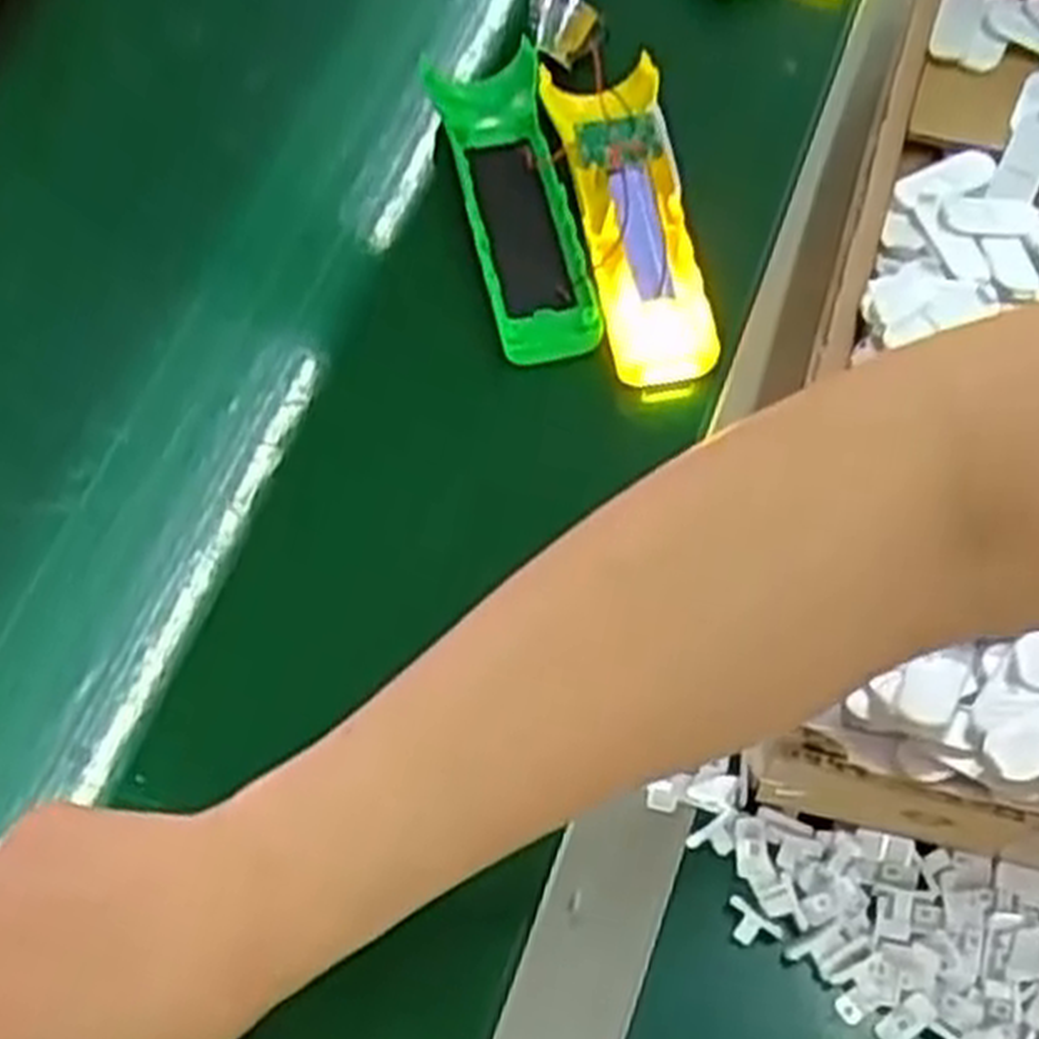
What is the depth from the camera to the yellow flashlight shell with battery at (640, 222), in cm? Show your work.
Opposite edges: (600, 85), (668, 389)
Actual span parallel to the image plane ≈ 13.3 cm
Apparent span = √((668 - 600)² + (389 - 85)²) = 312 px
Focal length ≈ 1310 px
Distance from the camera = focal length · actual span / apparent span = 1310 · 13.3 / 312 = 55.8 cm
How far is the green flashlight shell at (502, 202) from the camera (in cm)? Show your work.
Opposite edges: (481, 77), (564, 362)
Actual span parallel to the image plane ≈ 12.8 cm
Apparent span = √((564 - 481)² + (362 - 77)²) = 297 px
Distance from the camera = focal length · actual span / apparent span = 1310 · 12.8 / 297 = 56.5 cm
